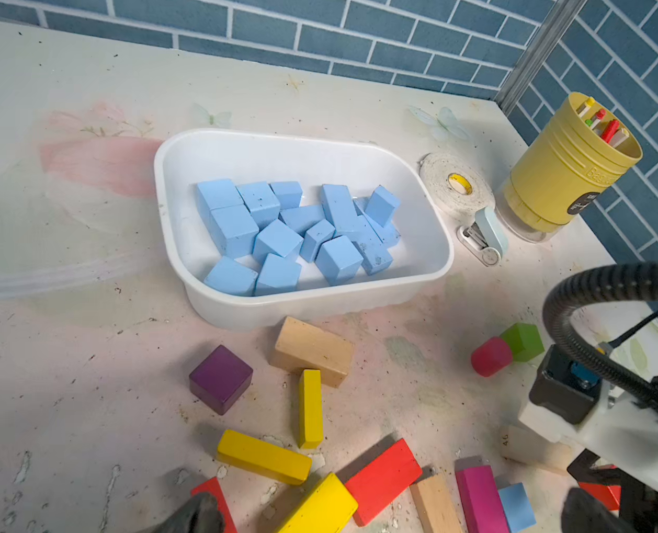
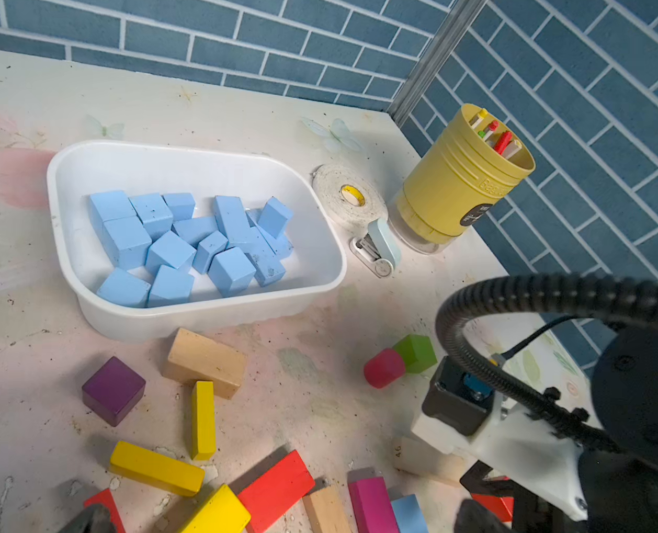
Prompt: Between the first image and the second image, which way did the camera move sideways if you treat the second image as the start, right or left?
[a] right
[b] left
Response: [b] left

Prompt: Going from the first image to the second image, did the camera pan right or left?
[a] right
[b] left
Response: [a] right

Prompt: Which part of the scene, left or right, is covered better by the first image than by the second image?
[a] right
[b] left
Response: [b] left

